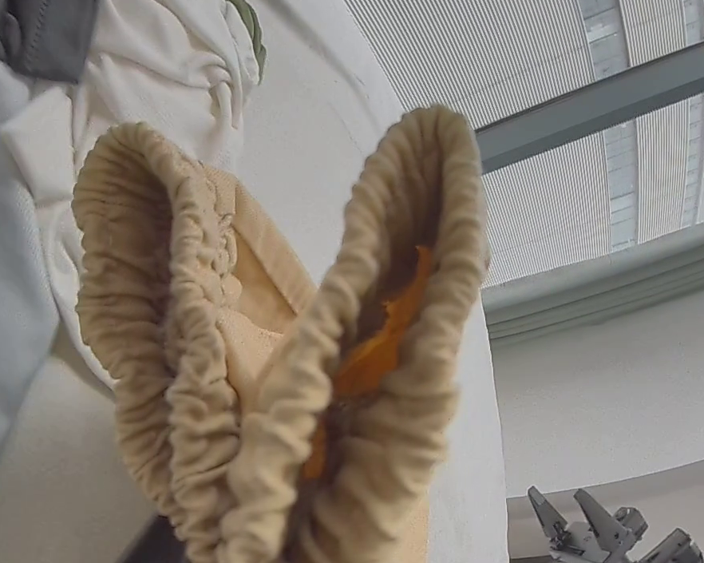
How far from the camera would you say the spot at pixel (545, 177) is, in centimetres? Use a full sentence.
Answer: In this image, the depth of the spot at pixel (545, 177) is roughly 151.0 cm.
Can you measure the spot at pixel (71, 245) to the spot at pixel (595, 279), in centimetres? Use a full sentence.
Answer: The distance of the spot at pixel (71, 245) from the spot at pixel (595, 279) is about 206.7 cm.
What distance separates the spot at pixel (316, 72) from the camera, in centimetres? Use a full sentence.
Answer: The spot at pixel (316, 72) lies at roughly 47.9 cm from the camera.
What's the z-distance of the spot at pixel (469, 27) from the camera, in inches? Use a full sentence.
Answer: The spot at pixel (469, 27) sits 45.0 in from the camera.
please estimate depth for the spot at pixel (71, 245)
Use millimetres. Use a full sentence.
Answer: The spot at pixel (71, 245) sits 123 mm from the camera.
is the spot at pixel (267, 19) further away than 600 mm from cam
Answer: No
